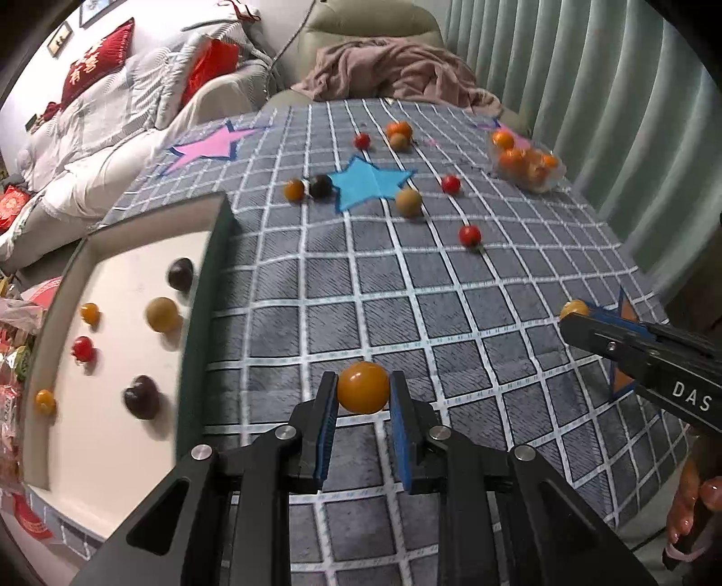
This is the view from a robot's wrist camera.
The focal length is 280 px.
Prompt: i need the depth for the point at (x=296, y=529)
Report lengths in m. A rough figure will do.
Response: 0.11 m

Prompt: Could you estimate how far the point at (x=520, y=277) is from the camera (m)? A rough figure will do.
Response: 0.22 m

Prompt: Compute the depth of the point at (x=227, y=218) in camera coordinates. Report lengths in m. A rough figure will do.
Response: 0.23 m

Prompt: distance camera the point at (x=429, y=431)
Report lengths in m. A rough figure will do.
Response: 0.08 m

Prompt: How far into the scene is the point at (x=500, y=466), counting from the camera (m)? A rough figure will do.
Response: 0.07 m

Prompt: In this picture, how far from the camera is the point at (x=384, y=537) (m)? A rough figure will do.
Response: 0.11 m

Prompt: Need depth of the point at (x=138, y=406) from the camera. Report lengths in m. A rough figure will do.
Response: 0.12 m

